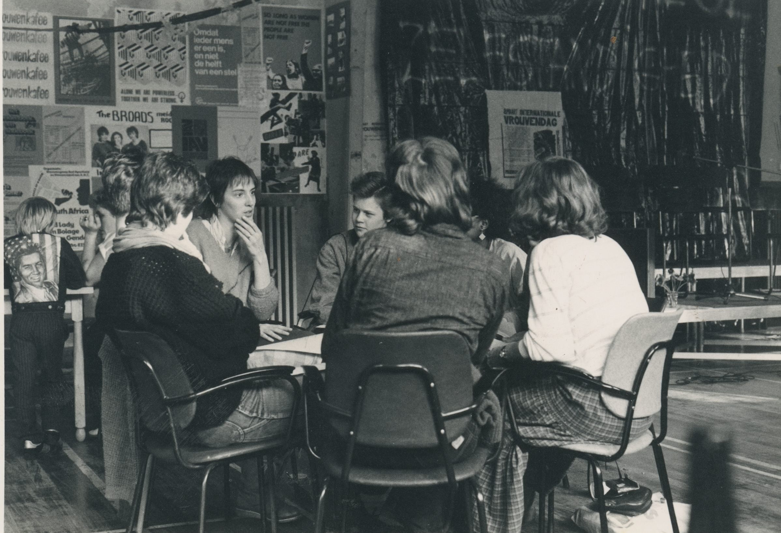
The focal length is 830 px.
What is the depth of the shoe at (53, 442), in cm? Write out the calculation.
Edge pixels: (52, 429), (52, 455)
Physical size across the view: about 12.1 cm
Size in the image = 455 - 429 = 26 px
Distance from the camera = focal length * physical size / size in the image = 830 * 12.1 / 26 = 386.3 cm
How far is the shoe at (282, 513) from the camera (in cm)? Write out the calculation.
Edge pixels: (235, 514), (302, 514)
Physical size across the view: about 23.4 cm
Size in the image = 302 - 235 = 67 px
Distance from the camera = focal length * physical size / size in the image = 830 * 23.4 / 67 = 289.9 cm
